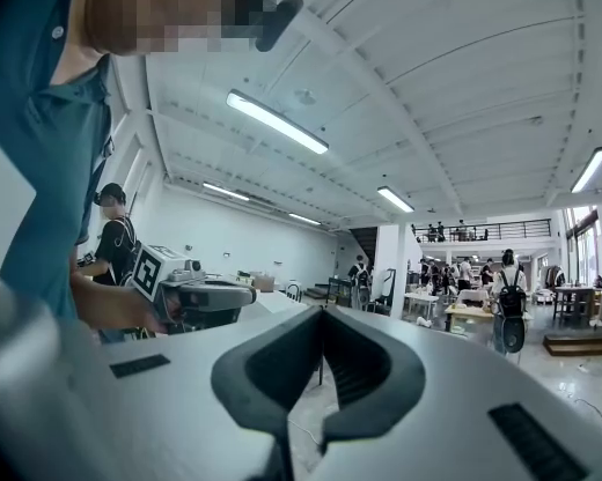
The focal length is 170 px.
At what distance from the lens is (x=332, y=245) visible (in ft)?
21.86

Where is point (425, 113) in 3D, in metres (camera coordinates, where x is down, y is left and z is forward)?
(-1.261, -1.208, 1.193)

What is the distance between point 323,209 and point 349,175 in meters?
2.42

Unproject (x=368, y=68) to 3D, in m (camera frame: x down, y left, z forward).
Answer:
(-1.363, -0.491, 0.932)

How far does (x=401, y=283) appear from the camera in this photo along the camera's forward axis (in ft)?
12.78

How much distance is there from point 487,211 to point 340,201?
3.47 m

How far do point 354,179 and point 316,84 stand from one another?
1.96 metres

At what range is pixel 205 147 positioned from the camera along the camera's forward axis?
2740 mm

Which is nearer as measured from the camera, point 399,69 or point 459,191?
point 399,69

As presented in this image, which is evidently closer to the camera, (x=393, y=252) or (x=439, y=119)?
(x=439, y=119)

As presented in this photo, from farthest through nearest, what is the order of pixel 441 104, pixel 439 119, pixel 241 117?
pixel 241 117
pixel 439 119
pixel 441 104

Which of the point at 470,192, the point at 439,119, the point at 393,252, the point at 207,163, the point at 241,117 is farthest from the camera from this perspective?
the point at 393,252

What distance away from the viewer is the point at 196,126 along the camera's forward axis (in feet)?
6.48

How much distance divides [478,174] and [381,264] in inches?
143.50

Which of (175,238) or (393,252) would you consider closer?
(175,238)

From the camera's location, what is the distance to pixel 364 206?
3.88 metres

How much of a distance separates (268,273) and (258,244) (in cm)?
100.1

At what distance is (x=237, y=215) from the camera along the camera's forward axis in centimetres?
526.1

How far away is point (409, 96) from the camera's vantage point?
1.08 m

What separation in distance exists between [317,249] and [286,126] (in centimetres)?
514.2

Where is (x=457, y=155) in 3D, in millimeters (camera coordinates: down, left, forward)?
(-1089, -2014, 1549)

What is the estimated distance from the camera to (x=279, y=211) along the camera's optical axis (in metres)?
5.45

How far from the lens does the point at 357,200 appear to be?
371.8cm
